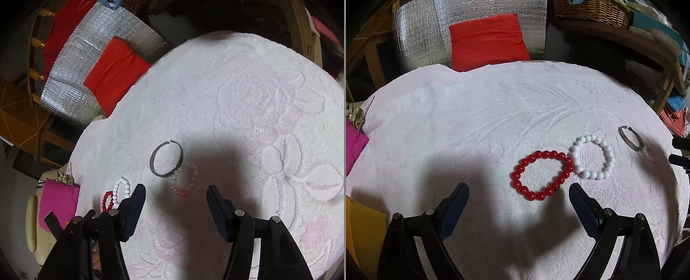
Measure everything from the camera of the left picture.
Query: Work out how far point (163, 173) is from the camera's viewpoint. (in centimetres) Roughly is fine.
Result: 20
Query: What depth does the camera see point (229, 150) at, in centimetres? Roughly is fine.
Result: 15
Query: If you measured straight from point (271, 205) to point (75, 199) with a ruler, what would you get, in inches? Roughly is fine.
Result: 34
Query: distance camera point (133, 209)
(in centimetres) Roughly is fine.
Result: 8
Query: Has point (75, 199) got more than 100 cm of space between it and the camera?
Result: no
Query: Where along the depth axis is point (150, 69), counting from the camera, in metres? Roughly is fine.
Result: 0.46
